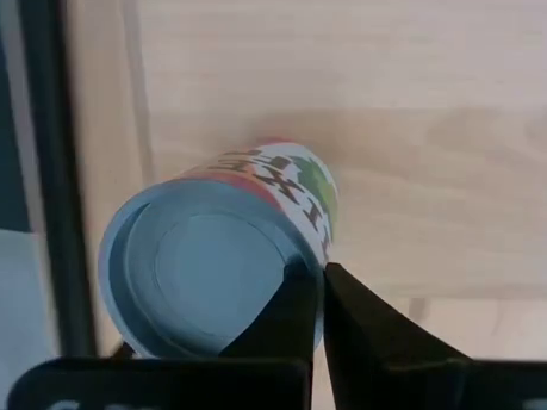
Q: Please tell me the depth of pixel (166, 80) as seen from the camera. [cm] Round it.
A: Roughly 19 cm.
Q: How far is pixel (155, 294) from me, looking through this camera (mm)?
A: Its depth is about 121 mm.
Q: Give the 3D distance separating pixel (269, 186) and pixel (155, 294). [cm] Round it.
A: About 5 cm, straight-line.
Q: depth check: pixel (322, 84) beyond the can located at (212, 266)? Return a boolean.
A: true
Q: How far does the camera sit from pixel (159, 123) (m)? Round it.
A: 0.20 m, roughly.
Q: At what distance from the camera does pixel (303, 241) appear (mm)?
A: About 101 mm.
